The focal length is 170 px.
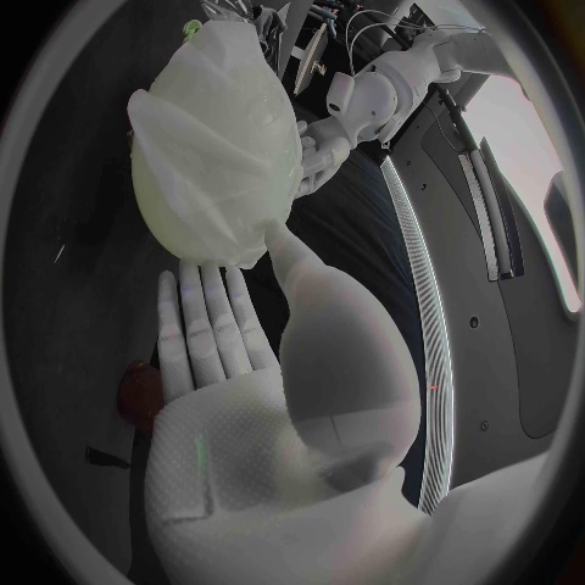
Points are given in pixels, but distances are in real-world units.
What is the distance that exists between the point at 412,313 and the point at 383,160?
6.877 ft

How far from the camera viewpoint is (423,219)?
1343mm

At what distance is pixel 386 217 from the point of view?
1.490 meters

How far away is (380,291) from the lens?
3.448 ft

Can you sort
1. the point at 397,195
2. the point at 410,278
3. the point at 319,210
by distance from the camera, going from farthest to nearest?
the point at 397,195 > the point at 410,278 > the point at 319,210

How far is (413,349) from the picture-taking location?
1046mm

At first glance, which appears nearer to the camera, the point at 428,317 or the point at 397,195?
the point at 428,317

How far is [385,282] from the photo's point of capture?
3.644 ft

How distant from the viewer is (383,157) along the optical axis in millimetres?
2026

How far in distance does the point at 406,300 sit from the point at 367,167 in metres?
1.487

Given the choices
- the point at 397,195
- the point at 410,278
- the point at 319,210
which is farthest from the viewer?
the point at 397,195

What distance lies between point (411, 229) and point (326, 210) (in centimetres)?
118.9

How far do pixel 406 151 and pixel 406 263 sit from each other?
1483 millimetres

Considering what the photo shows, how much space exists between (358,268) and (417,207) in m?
1.267

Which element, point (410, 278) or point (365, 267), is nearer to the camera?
point (365, 267)

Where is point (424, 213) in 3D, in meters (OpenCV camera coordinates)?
(1.482, -0.682, 1.339)

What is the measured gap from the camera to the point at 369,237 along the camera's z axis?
3.919 ft

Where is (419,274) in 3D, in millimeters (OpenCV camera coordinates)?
(1287, -138, 1299)

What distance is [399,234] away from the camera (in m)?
1.504

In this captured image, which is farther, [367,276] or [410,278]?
[410,278]

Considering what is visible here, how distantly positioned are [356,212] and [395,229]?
2.139 ft

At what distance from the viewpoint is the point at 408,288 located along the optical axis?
1255 mm

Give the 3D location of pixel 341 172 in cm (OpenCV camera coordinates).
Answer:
(51.1, -91.0, 135.3)
